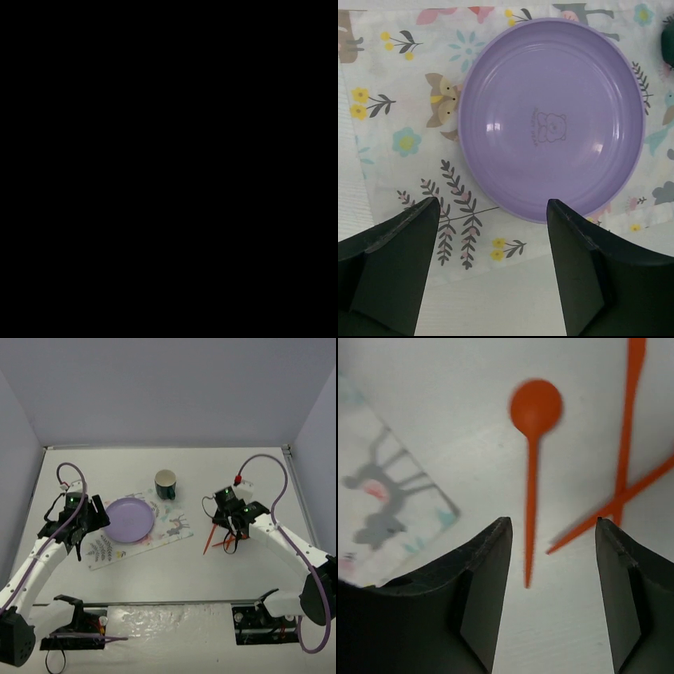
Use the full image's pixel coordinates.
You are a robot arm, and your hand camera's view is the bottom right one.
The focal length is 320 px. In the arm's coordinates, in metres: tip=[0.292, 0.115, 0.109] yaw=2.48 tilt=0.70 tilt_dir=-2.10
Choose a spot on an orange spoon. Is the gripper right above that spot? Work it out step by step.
Orange spoon: at (533, 467)
Spot straight below the gripper: (569, 484)
Error right in the image ≈ -0.029 m
Error up in the image ≈ 0.014 m
Image right, in the arm's axes = (cos(yaw), sin(yaw)) = (cos(2.48), sin(2.48)) = (-0.789, 0.614)
Image up, in the arm's axes = (-sin(yaw), cos(yaw)) = (-0.614, -0.789)
Move = error right × image right + error up × image up = -0.029 × (-0.789, 0.614) + 0.014 × (-0.614, -0.789) = (0.014, -0.029) m
Target = tip + move = (0.292, 0.115) + (0.014, -0.029) = (0.306, 0.086) m
Distance to move = √(0.014² + (-0.029)²) = 0.032 m
Lined up (within 0.02 m)? 0.032 ≥ 0.02, so no
